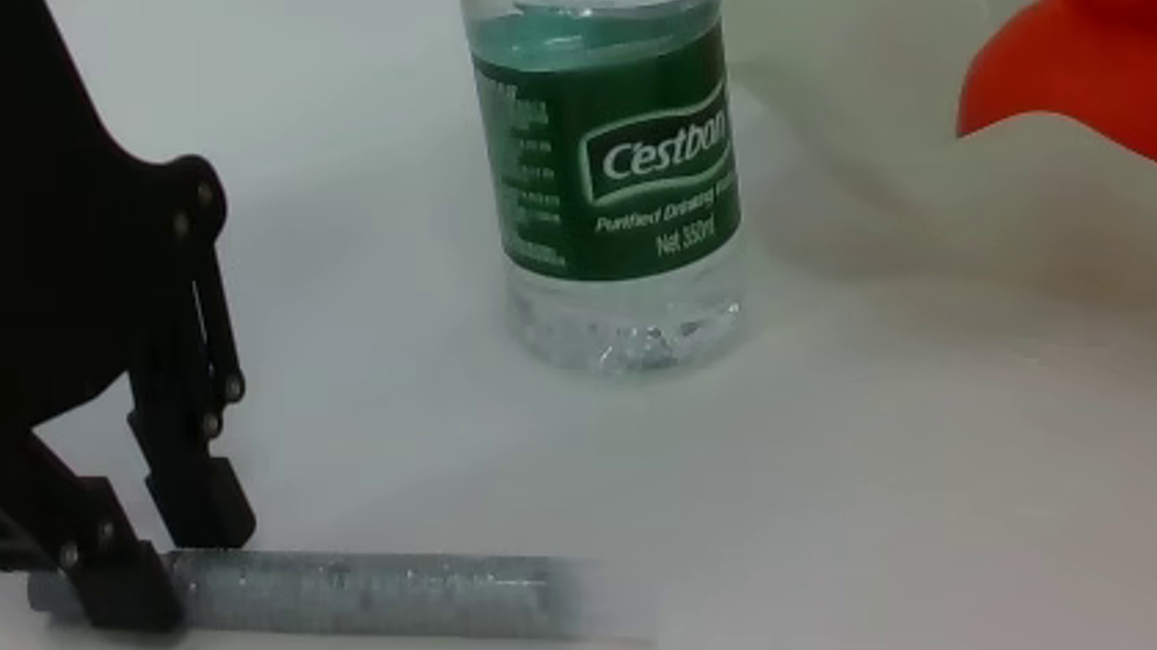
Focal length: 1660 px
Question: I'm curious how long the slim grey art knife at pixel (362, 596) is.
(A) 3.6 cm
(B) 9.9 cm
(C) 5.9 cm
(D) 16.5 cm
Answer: B

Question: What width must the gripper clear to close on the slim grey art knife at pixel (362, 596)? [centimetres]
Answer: 1.6 cm

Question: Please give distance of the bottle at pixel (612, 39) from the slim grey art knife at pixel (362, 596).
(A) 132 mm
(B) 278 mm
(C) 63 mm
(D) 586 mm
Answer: A

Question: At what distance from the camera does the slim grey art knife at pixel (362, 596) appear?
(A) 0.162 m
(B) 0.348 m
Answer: B

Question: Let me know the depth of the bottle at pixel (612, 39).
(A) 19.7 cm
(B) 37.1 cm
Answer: B

